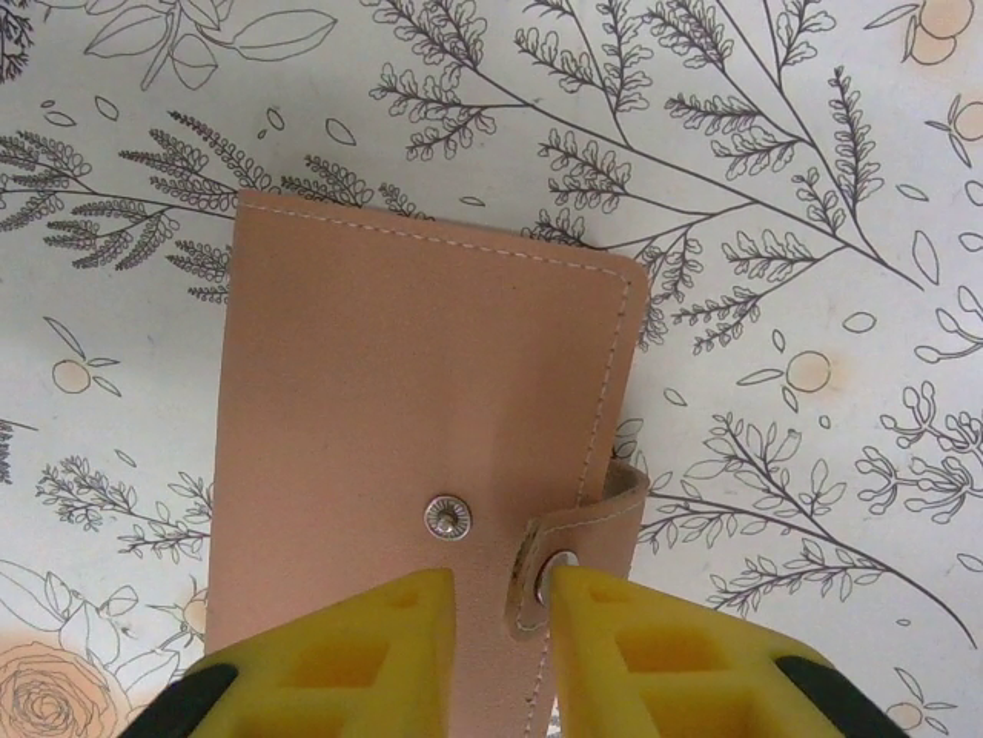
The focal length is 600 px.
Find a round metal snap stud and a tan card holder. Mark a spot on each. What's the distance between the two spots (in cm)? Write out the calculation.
Round metal snap stud: at (449, 514), depth: about 10.9 cm
Tan card holder: at (410, 362), depth: about 10.5 cm
Offset in the image plane: about 2.8 cm
Depth offset = 10.9 - 10.5 = 0.4 cm
Total distance = sqrt(offset in the image plane^2 + depth offset^2) = sqrt(2.8^2 + 0.4^2) = 2.8 cm
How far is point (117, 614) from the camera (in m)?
0.15
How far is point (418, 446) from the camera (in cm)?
10.8
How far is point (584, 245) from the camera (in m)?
0.12
